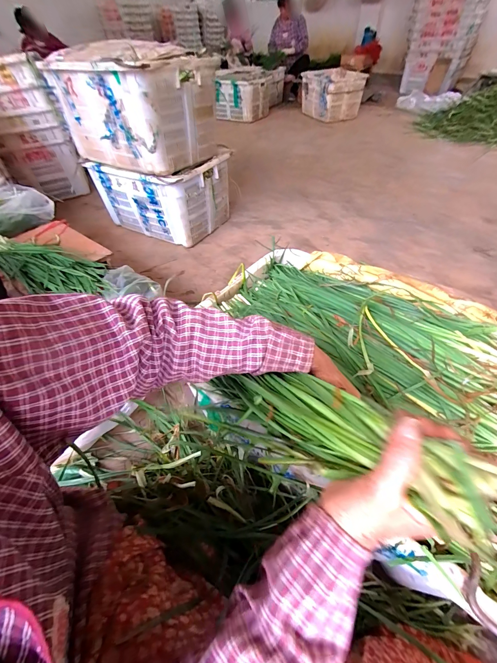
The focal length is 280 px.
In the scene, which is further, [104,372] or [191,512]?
[191,512]

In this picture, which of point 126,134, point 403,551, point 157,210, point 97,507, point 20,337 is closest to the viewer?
point 20,337

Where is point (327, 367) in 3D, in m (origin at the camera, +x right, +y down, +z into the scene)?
(0.106, 0.047, 0.371)

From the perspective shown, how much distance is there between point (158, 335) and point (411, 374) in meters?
0.410

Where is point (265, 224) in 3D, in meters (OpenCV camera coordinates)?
(0.107, -0.658, 1.707)

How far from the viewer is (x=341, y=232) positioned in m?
1.568

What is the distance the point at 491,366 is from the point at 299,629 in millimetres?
497

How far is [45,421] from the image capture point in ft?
0.820

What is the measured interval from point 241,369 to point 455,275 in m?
1.441

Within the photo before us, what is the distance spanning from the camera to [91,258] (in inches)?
36.03

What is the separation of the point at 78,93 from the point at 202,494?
135.1cm

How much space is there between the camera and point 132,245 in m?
1.516

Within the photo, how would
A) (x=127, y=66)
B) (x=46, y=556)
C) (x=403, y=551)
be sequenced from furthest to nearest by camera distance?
(x=127, y=66) → (x=403, y=551) → (x=46, y=556)

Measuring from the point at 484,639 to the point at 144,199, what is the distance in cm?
170.8

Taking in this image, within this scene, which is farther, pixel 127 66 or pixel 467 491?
pixel 127 66

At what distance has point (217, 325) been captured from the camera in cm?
36.4

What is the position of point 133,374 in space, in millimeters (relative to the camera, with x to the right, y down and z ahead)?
(-125, 47, 303)

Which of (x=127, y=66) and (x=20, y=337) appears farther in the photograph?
(x=127, y=66)

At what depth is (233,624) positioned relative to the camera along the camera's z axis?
8.50 inches

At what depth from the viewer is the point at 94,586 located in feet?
1.073

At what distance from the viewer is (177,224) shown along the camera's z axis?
1.339m

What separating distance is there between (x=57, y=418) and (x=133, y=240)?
148.7 cm

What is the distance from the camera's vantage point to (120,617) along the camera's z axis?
30.6 cm
